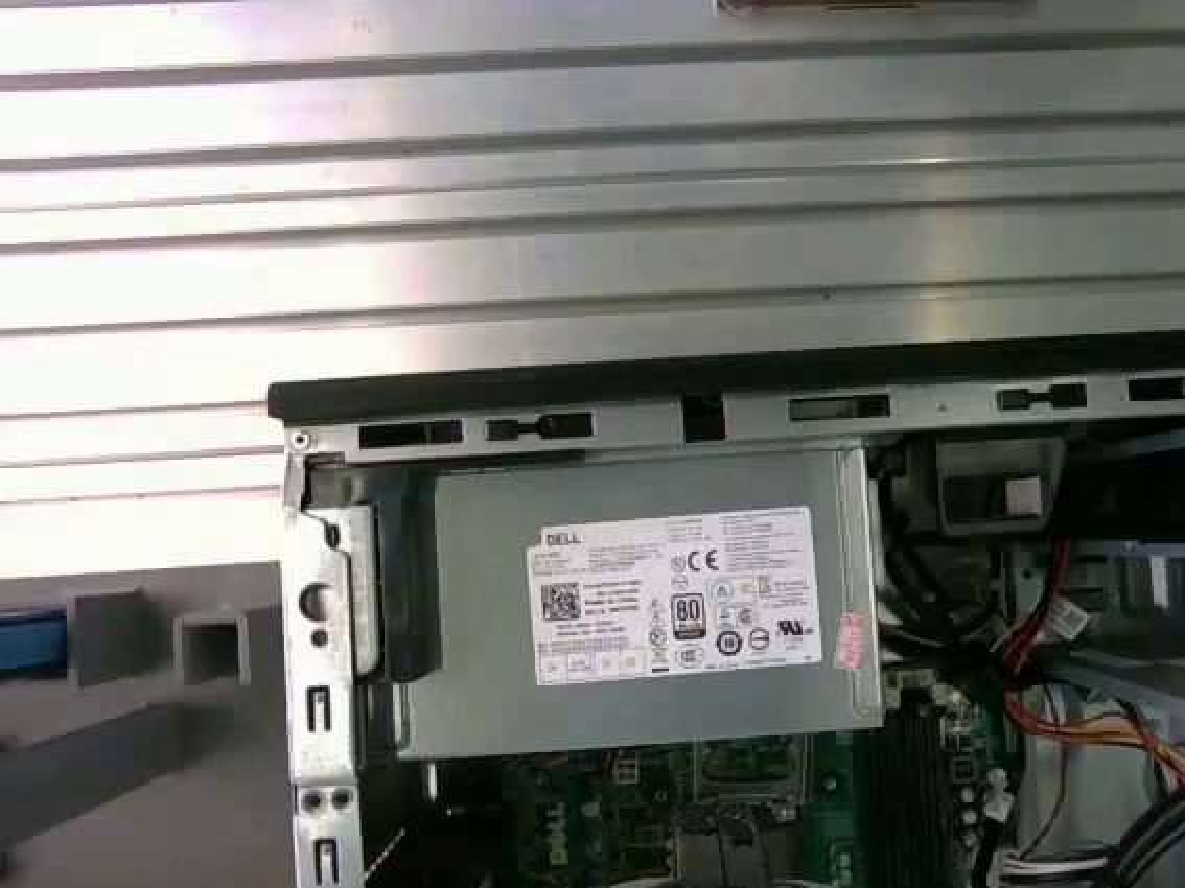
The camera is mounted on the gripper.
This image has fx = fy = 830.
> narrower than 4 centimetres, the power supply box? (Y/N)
N
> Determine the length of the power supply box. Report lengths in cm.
11.6 centimetres
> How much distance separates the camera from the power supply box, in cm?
22.2 centimetres
